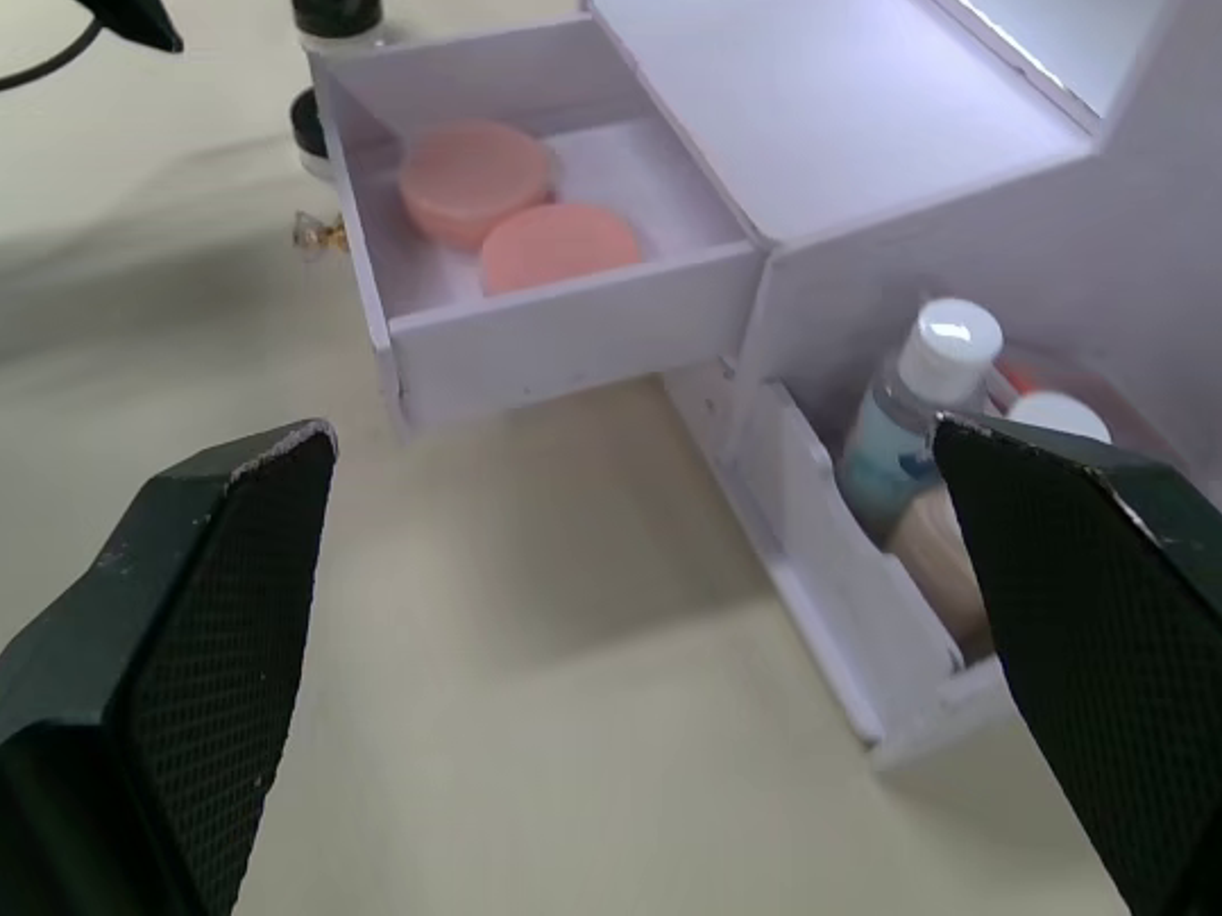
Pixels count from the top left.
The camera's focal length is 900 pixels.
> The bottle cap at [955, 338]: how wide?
Roughly 0.021 m
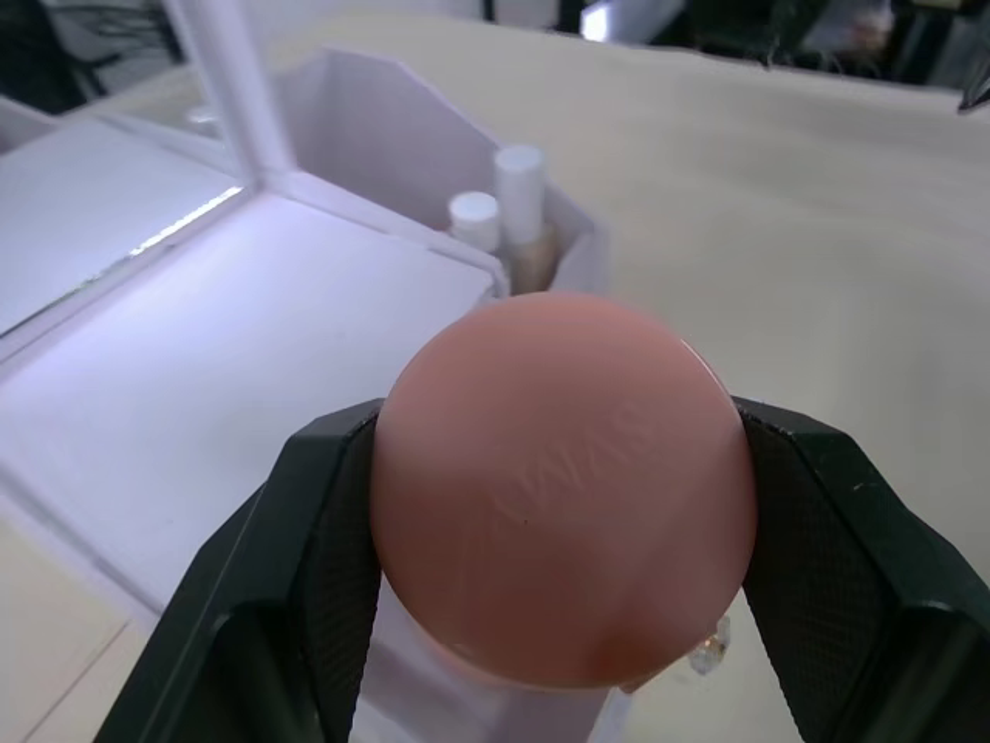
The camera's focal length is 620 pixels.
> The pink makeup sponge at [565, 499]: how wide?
Roughly 0.051 m
